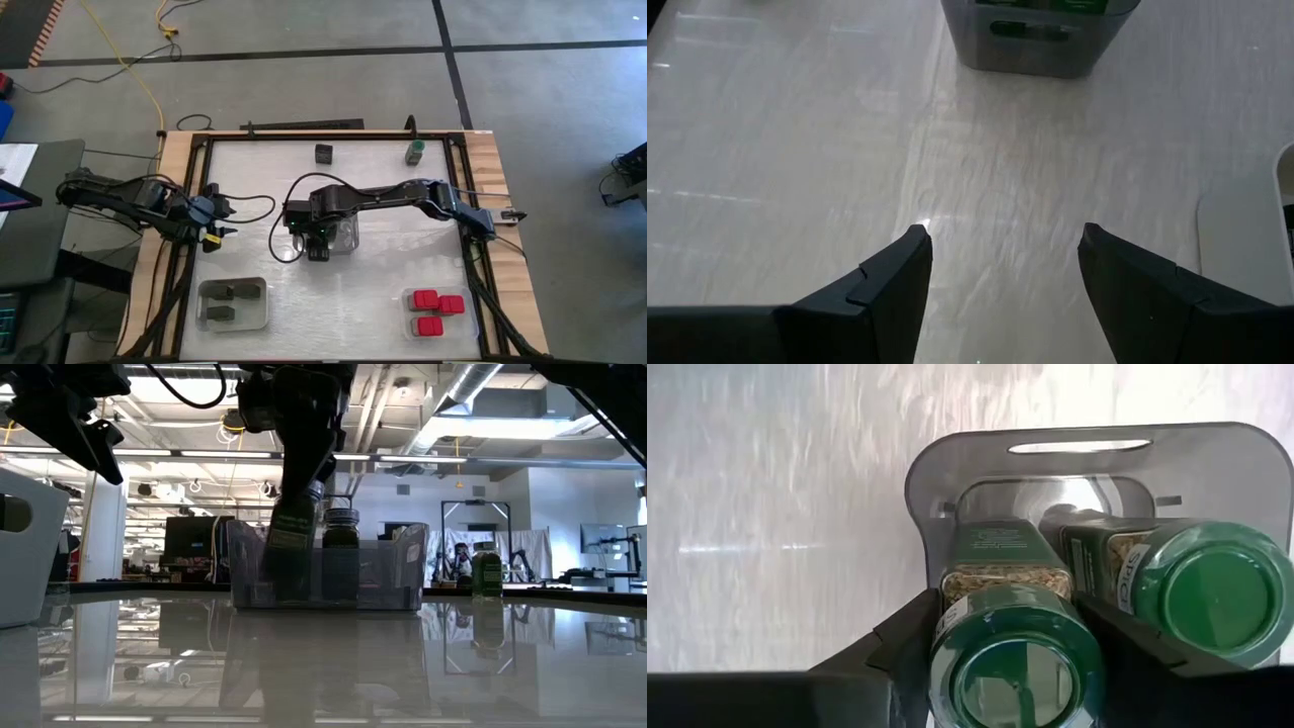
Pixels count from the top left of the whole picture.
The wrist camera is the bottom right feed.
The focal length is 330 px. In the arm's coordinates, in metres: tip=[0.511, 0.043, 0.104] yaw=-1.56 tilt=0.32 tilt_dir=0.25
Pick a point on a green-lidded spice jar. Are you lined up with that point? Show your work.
Green-lidded spice jar: at (1013, 657)
Spot straight below the gripper: (1003, 602)
Gap right in the picture ≈ 0.002 m
Gap up in the picture ≈ -0.006 m
Picture right, in the arm's axes = (cos(yaw), sin(yaw)) = (cos(-1.56), sin(-1.56)) = (0.011, -1.000)
Picture up, in the arm's axes = (-sin(yaw), cos(yaw)) = (1.000, 0.011)
Move = gap right * picture right + gap up * picture up = 0.002 * (0.011, -1.000) + (-0.006) * (1.000, 0.011) = (-0.006, -0.002) m
Target = tip + move = (0.511, 0.043) + (-0.006, -0.002) = (0.505, 0.041) m
Length of the move = sqrt((-0.006)^2 + (-0.002)^2) = 0.006 m
Lined up (within 0.02 m)? 0.006 < 0.02, so yes
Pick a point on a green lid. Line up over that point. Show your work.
Green lid: at (995, 596)
Spot straight below the gripper: (1003, 602)
Gap right in the picture ≈ -0.002 m
Gap up in the picture ≈ 0.007 m
Picture right, in the arm's axes = (cos(yaw), sin(yaw)) = (cos(-1.56), sin(-1.56)) = (0.011, -1.000)
Picture up, in the arm's axes = (-sin(yaw), cos(yaw)) = (1.000, 0.011)
Move = gap right * picture right + gap up * picture up = -0.002 * (0.011, -1.000) + 0.007 * (1.000, 0.011) = (0.007, 0.002) m
Target = tip + move = (0.511, 0.043) + (0.007, 0.002) = (0.518, 0.045) m
Length of the move = sqrt(0.007^2 + 0.002^2) = 0.007 m
Lined up to begin with (within 0.02 m)? 0.007 < 0.02, so yes
